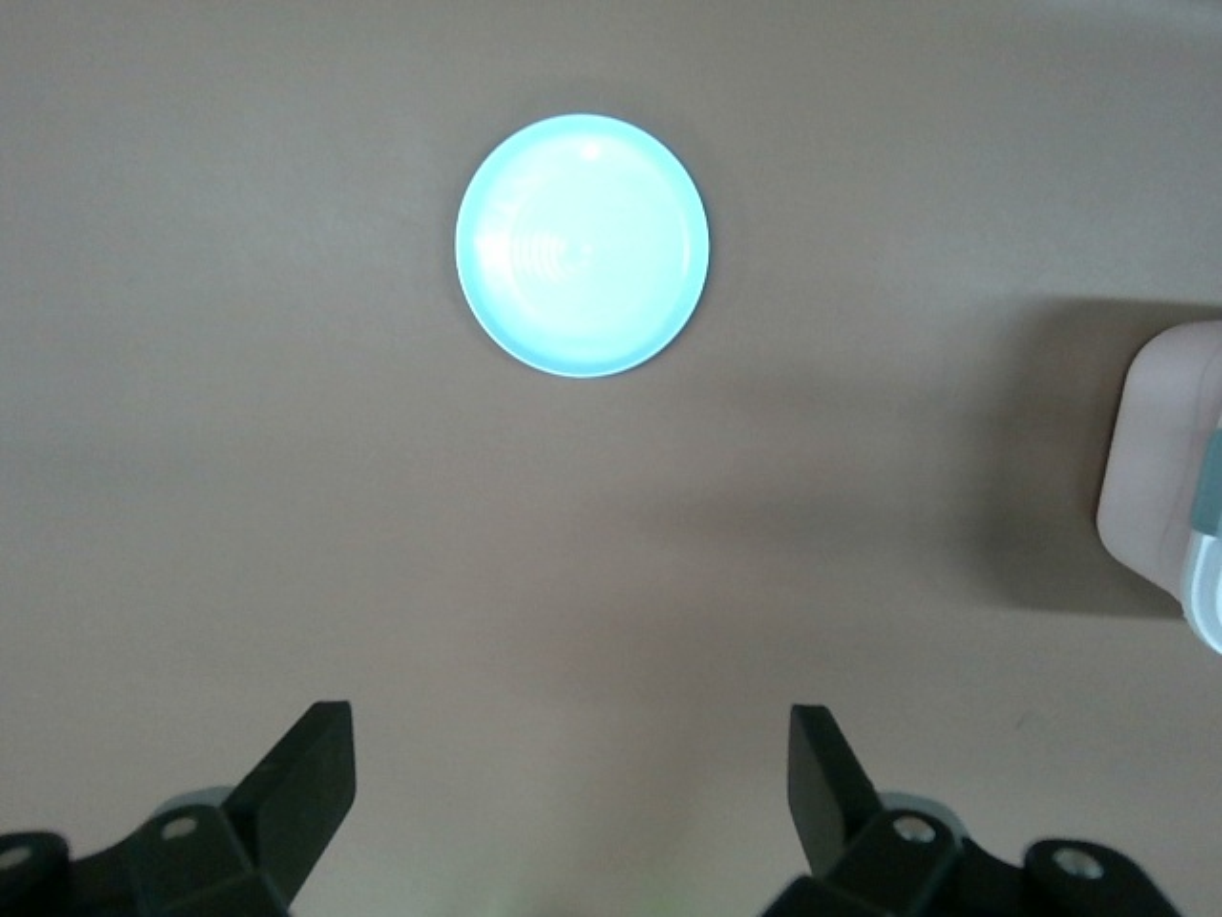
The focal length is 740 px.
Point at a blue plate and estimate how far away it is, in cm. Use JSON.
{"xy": [583, 249], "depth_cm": 55.0}
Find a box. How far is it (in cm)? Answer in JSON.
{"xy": [1169, 478], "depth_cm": 49.9}
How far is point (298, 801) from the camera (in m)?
0.125
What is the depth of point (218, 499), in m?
0.596
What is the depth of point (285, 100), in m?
0.533
